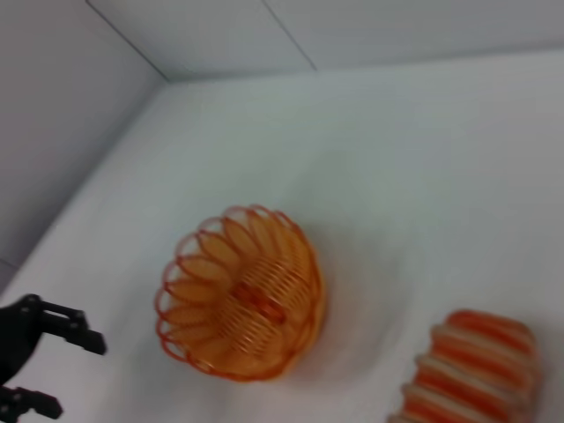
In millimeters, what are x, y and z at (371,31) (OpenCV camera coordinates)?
(76, -166, 492)

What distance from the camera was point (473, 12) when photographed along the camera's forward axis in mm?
412

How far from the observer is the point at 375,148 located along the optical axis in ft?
1.533

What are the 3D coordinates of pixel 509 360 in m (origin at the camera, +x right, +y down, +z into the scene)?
(0.111, 0.074, 0.270)

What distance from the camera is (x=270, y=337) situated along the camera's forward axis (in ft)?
1.336

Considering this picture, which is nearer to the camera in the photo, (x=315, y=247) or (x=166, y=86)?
(x=315, y=247)

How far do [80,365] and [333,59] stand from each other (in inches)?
16.35

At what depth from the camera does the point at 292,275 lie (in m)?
0.430

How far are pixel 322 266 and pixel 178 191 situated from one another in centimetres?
27.6

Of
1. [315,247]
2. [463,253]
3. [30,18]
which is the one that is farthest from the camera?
[30,18]

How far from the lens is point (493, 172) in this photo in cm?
37.6

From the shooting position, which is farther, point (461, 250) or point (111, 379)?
point (111, 379)

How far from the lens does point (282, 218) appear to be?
0.455 m

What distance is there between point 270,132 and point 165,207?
0.525ft

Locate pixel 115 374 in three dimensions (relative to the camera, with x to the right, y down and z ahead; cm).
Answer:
(-16.5, 15.5, 51.5)

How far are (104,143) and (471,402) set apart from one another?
0.751 meters

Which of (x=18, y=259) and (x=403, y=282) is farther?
(x=18, y=259)

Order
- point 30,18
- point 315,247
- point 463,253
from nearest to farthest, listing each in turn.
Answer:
point 463,253 < point 315,247 < point 30,18

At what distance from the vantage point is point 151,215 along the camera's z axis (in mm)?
651

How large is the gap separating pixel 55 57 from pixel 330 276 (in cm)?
60.9

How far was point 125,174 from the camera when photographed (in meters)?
0.770

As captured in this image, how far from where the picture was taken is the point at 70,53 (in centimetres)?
81.4

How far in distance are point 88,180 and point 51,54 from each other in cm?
19.3
